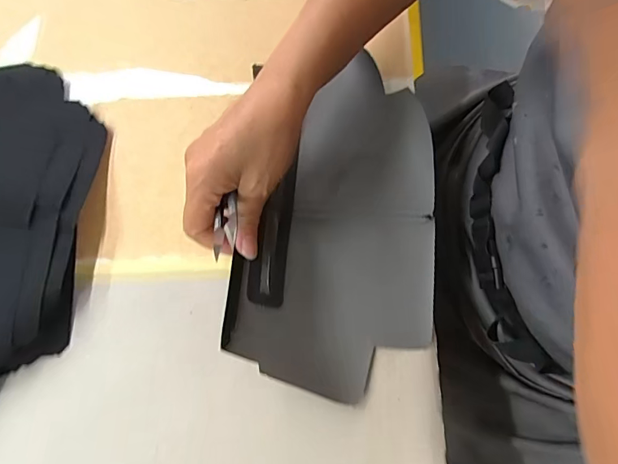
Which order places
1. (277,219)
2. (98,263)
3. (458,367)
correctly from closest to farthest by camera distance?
(277,219), (98,263), (458,367)

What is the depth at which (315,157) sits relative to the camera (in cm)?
39.3

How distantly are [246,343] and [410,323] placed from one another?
12.7cm

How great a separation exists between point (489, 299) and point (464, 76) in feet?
0.96

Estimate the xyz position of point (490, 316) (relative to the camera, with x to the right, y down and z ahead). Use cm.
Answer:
(16.2, 7.5, 38.0)

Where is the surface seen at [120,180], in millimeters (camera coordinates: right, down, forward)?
(-164, -45, 393)

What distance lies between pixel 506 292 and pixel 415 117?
16.3cm

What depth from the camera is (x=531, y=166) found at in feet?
0.92

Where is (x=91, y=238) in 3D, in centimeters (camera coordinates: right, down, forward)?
(-18.4, 0.5, 38.2)

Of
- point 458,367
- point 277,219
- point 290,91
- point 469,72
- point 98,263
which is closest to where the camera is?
point 290,91

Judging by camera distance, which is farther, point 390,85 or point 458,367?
point 458,367

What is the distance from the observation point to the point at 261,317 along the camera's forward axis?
0.33 meters

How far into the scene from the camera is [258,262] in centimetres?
33.6

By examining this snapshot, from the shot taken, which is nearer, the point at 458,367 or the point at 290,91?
the point at 290,91

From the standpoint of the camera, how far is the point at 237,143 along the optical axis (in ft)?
0.97

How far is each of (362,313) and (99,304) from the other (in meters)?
0.21

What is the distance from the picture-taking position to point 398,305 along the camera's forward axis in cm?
34.3

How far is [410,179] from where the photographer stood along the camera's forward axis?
365mm

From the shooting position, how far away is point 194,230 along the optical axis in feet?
1.06

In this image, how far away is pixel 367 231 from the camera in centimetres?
36.6

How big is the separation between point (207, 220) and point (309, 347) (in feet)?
0.40

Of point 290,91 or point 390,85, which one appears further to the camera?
point 390,85

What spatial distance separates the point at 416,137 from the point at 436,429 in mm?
230
